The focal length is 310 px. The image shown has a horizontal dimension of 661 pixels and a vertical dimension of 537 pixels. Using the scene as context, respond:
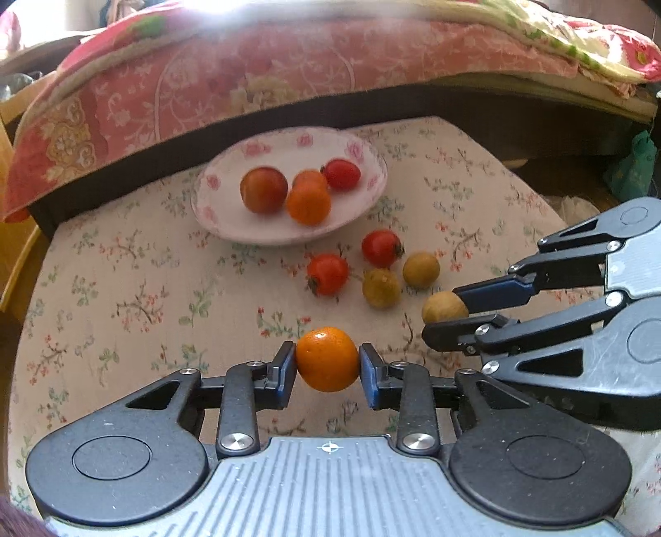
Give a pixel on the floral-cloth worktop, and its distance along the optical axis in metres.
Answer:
(124, 298), 0.227 metres

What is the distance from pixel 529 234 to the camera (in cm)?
24.4

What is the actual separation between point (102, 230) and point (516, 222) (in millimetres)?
445

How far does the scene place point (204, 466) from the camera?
5.1cm

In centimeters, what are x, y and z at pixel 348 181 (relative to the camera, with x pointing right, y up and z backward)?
(1.7, 8.8, -27.0)

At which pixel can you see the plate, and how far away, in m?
[231, 223], 0.258 m

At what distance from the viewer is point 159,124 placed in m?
0.294

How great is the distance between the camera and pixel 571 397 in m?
0.068

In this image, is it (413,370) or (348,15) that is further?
(348,15)

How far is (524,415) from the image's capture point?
2.42 inches

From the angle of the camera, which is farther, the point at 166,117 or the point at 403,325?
the point at 166,117

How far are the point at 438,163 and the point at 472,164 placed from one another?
4.3 cm

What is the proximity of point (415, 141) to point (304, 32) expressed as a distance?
0.196 meters

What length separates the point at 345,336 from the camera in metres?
0.143

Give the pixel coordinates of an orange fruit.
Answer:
[327, 358]

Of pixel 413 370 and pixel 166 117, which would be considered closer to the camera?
pixel 413 370

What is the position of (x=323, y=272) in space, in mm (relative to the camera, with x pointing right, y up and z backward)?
(-4, 4, -207)

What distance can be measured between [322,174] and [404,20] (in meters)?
0.271

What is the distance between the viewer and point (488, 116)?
16.37 inches

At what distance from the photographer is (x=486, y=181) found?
294 millimetres
